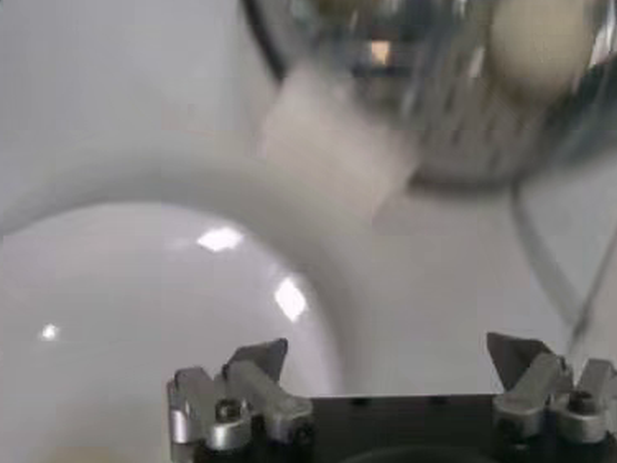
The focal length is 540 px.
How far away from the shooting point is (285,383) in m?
0.469

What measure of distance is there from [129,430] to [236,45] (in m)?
0.334

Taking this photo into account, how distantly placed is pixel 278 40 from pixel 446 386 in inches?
13.66

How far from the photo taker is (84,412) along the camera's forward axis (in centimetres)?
44.2

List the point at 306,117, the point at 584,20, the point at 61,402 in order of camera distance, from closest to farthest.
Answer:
the point at 306,117
the point at 584,20
the point at 61,402

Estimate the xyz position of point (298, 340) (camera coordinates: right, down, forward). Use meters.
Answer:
(-0.007, 0.092, 0.464)

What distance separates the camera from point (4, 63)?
0.454 metres

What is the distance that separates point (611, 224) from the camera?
1.810ft

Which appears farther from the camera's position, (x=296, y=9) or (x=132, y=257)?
(x=132, y=257)

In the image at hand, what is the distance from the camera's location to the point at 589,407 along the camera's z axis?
0.145 meters

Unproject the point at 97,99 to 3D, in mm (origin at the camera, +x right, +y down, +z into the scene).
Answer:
(-170, -107, 465)

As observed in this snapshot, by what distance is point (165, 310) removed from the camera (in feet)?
1.500

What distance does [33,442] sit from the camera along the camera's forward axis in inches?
17.07

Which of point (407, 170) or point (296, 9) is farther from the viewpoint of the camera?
point (296, 9)

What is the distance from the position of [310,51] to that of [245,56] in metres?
0.161

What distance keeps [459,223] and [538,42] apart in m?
0.213

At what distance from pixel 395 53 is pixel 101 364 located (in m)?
0.325

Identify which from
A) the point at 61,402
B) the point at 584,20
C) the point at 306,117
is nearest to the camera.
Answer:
the point at 306,117

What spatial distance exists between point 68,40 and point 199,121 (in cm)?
11.9

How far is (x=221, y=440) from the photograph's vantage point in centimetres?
14.8

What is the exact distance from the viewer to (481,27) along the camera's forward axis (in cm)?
37.0

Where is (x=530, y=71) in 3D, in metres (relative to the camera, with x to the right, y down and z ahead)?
(0.150, -0.108, 0.351)

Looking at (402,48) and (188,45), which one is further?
(188,45)
